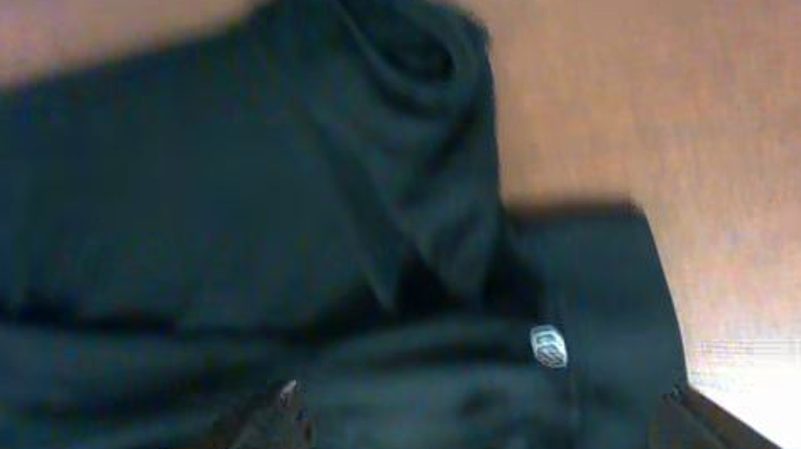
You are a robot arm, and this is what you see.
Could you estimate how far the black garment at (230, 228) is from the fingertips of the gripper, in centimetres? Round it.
30 centimetres
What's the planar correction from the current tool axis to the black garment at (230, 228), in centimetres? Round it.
16 centimetres to the left / 8 centimetres down
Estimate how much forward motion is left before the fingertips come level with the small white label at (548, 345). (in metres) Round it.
0.17 metres
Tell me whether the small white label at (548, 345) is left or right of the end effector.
right
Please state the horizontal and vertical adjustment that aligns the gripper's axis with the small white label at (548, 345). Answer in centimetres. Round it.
4 centimetres to the right / 12 centimetres down
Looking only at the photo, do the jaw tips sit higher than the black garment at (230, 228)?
no
